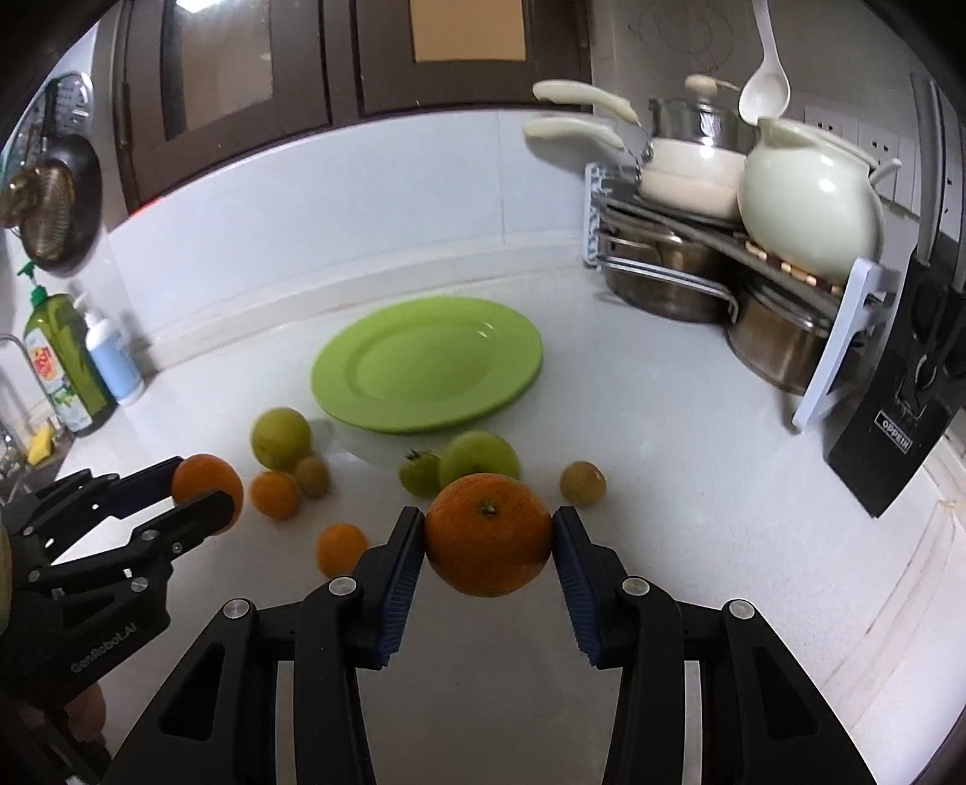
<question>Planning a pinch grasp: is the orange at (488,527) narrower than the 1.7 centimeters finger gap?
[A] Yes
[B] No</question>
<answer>[B]</answer>
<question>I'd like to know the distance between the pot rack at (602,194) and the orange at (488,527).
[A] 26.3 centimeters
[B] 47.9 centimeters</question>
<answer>[B]</answer>
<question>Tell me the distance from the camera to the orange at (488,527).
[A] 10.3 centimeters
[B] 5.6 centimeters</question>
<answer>[A]</answer>
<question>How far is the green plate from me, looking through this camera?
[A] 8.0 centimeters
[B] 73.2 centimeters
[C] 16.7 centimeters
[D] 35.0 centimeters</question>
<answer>[D]</answer>
